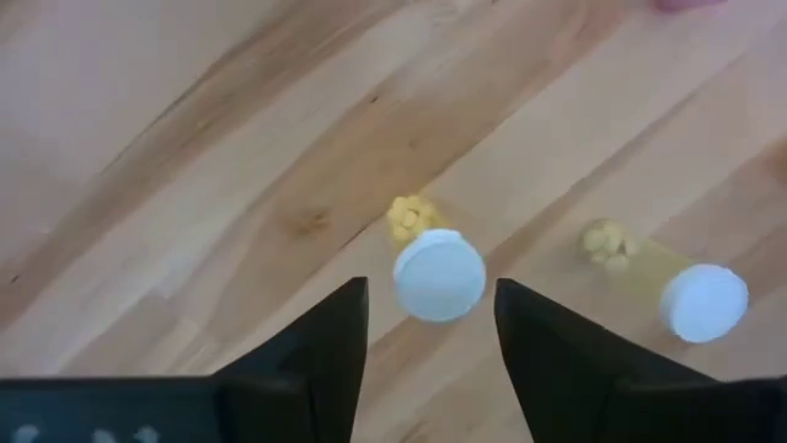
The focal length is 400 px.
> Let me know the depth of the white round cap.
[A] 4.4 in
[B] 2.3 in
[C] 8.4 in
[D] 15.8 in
A
